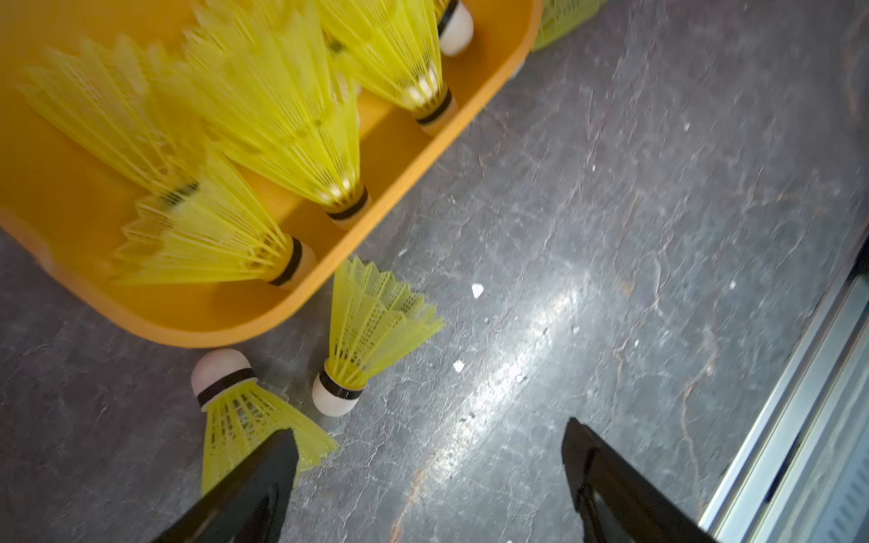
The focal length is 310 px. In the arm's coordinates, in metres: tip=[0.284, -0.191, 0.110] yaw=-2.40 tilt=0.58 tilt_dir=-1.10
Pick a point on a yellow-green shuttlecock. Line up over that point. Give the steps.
Yellow-green shuttlecock: pixel (245, 412)
Going straight down, the gripper lands at: (403, 368)
Offset right in the image ≈ -0.079 m
Offset up in the image ≈ -0.009 m
Image right, in the arm's axes = (cos(yaw), sin(yaw)) = (cos(-2.40), sin(-2.40)) = (-0.737, -0.675)
Image up, in the arm's axes = (-sin(yaw), cos(yaw)) = (0.675, -0.737)
Move = offset right · image right + offset up · image up = -0.079 · (-0.737, -0.675) + (-0.009) · (0.675, -0.737) = (0.052, 0.060) m
New position = tip + move = (0.284, -0.191) + (0.052, 0.060) = (0.336, -0.131) m
Distance to move = √(0.052² + 0.060²) = 0.079 m
Lined up before moving (within 0.02 m)? 0.079 ≥ 0.02, so no
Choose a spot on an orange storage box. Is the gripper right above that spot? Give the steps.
Orange storage box: pixel (68, 200)
Going straight down, the gripper lands at: (403, 368)
Offset right in the image ≈ -0.149 m
Offset up in the image ≈ 0.083 m
Image right, in the arm's axes = (cos(yaw), sin(yaw)) = (cos(-2.40), sin(-2.40)) = (-0.737, -0.675)
Image up, in the arm's axes = (-sin(yaw), cos(yaw)) = (0.675, -0.737)
Move = offset right · image right + offset up · image up = -0.149 · (-0.737, -0.675) + 0.083 · (0.675, -0.737) = (0.166, 0.039) m
New position = tip + move = (0.284, -0.191) + (0.166, 0.039) = (0.450, -0.152) m
Distance to move = √(0.166² + 0.039²) = 0.171 m
Lined up (within 0.02 m)? 0.171 ≥ 0.02, so no
